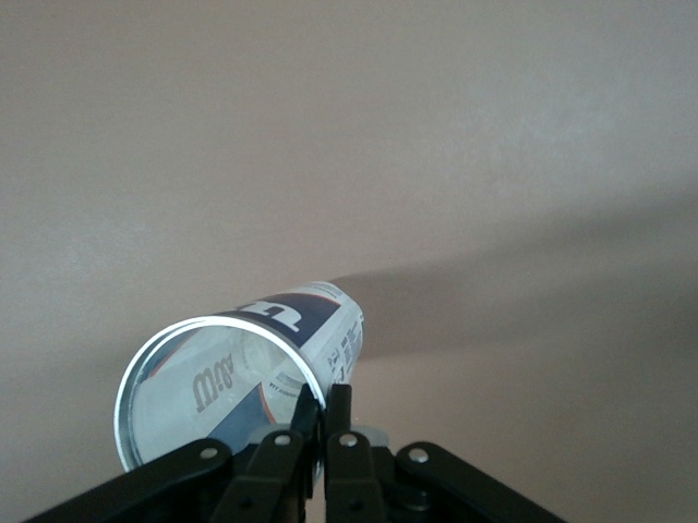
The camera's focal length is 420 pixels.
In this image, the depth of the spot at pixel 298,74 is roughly 352 millimeters.
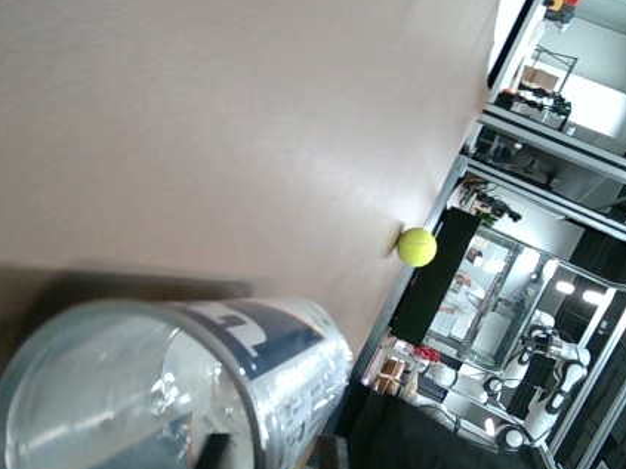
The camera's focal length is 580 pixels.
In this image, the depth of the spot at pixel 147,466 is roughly 189 millimeters.
